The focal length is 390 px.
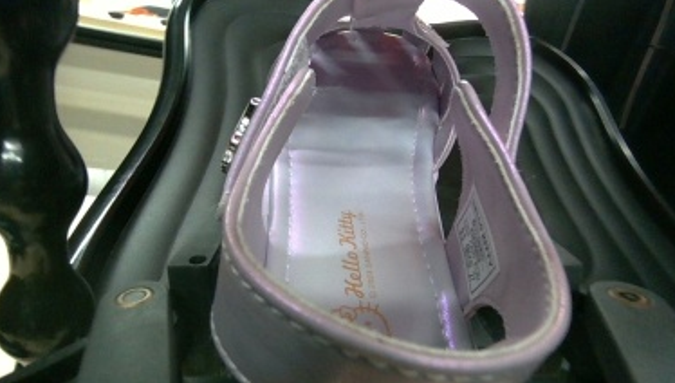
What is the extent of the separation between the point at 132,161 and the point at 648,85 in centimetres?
107.3

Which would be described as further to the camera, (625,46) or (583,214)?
(625,46)

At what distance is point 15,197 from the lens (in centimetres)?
6.0

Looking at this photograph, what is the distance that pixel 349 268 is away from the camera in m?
0.09

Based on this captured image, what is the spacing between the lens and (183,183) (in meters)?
0.16

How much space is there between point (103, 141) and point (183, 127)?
1.37 metres

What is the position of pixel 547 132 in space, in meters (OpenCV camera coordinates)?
(0.132, -0.037, 0.252)

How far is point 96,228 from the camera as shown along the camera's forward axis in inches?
5.04

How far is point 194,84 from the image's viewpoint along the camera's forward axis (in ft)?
0.65

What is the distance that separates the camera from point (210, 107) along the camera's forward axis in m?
0.19

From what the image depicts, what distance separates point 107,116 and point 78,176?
1461 mm

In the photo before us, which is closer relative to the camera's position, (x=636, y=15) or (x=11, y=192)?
(x=11, y=192)

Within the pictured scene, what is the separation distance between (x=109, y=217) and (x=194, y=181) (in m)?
0.04

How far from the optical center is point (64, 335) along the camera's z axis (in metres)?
0.06

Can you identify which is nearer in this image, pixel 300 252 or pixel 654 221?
pixel 300 252

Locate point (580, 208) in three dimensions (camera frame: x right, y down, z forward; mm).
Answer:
(128, 9, 212)

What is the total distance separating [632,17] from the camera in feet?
3.01

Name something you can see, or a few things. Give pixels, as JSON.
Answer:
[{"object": "shelf sandal", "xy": [370, 226]}]
